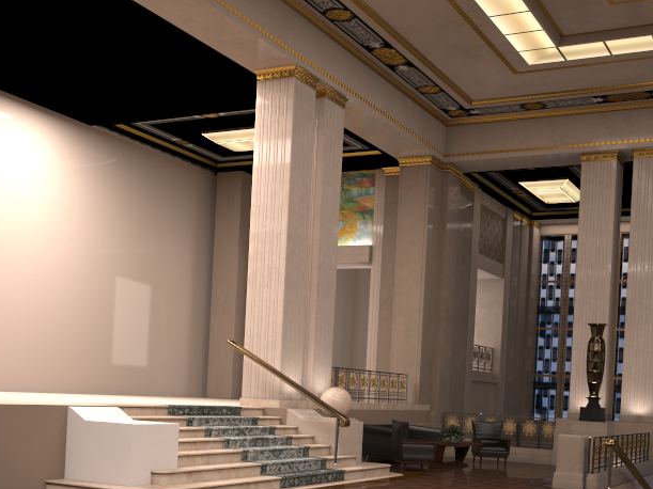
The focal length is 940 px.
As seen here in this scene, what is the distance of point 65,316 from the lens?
729 inches

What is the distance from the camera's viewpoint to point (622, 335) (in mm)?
25744

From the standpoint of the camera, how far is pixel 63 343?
1841cm

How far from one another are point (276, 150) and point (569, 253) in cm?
1385

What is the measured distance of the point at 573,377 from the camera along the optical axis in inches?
745

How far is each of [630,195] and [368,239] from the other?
6.63 metres

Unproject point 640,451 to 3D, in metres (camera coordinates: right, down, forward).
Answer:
(5.78, 3.76, 16.91)

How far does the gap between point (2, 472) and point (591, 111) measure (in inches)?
558

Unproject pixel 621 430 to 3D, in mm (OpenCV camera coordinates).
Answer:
(5755, 3603, 18013)

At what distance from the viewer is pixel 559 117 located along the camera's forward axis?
19.8 metres

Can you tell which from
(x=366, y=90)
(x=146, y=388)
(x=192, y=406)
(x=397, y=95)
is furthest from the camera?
(x=146, y=388)

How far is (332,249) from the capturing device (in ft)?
53.8

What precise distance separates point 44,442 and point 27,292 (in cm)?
822

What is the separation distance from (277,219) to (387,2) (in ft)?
12.2

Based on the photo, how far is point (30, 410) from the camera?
32.2 feet

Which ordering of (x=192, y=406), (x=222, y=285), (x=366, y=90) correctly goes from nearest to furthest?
(x=192, y=406) < (x=366, y=90) < (x=222, y=285)

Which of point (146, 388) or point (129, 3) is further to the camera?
point (146, 388)

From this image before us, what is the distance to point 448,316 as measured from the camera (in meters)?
20.8

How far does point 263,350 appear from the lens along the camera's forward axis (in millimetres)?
14919

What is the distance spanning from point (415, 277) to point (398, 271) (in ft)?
1.37

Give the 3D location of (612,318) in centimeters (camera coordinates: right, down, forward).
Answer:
(583, 150, 1915)

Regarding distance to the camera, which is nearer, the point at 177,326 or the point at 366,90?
the point at 366,90

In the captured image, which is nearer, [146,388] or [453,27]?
[453,27]
